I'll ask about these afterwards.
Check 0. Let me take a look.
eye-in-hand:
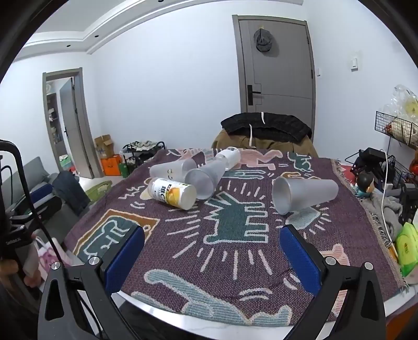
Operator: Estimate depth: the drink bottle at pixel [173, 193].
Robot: 0.371 metres
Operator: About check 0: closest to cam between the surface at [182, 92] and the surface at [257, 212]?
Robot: the surface at [257, 212]
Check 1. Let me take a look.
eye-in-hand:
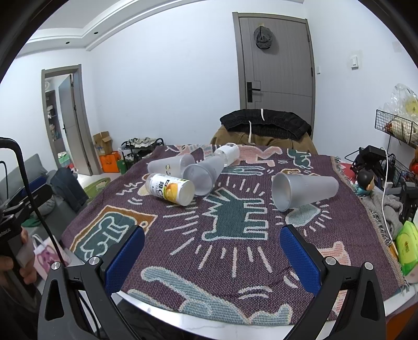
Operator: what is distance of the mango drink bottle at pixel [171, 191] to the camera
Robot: 0.363 metres
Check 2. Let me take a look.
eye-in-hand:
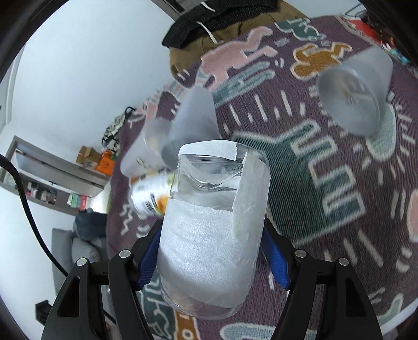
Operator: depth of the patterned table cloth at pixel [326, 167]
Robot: 0.150 metres
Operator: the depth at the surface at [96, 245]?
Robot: 1.139 metres
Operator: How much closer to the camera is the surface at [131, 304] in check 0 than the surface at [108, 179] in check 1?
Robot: 2.042 metres
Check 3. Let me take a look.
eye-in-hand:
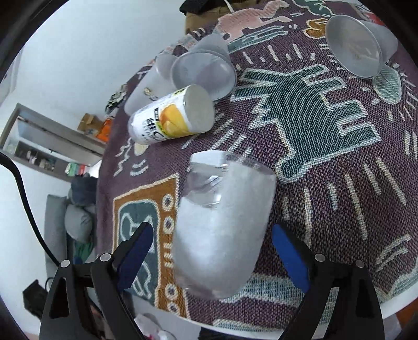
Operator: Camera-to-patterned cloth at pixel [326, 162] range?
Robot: 0.120 metres
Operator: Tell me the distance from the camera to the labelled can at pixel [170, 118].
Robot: 0.170 metres
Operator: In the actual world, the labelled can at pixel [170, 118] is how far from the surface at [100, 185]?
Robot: 0.248 metres
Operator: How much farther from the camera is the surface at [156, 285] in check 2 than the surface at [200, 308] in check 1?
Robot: 0.053 metres
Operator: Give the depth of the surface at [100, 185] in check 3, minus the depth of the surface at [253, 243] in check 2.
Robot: 0.211 metres
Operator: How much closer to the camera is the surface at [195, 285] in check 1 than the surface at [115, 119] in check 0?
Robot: 1.899 metres
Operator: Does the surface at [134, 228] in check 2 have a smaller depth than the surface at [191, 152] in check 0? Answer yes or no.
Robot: yes
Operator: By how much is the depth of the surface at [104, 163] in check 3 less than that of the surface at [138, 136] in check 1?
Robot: 1.858 metres
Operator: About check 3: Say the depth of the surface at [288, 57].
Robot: 0.170 metres
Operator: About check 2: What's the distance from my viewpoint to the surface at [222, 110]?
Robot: 0.273 metres
